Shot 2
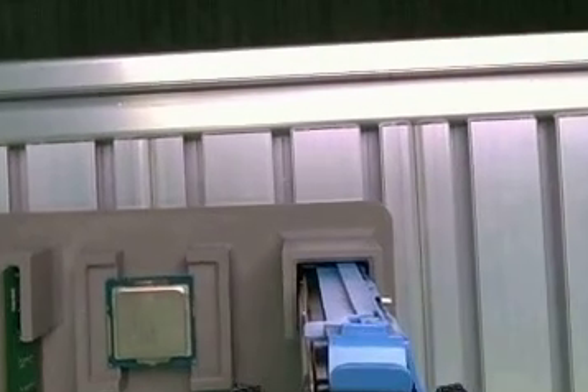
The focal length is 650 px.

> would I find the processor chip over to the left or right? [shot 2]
left
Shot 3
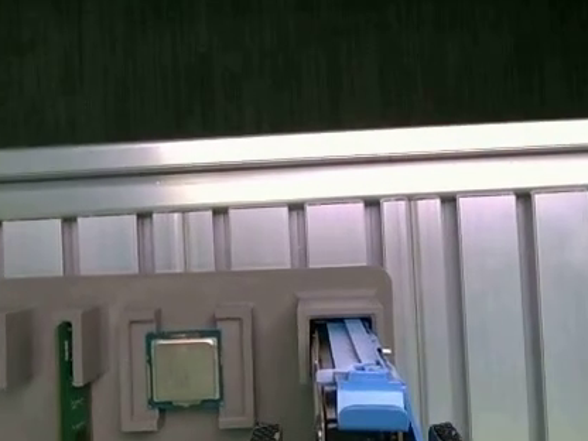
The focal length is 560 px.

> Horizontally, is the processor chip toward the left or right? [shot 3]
left
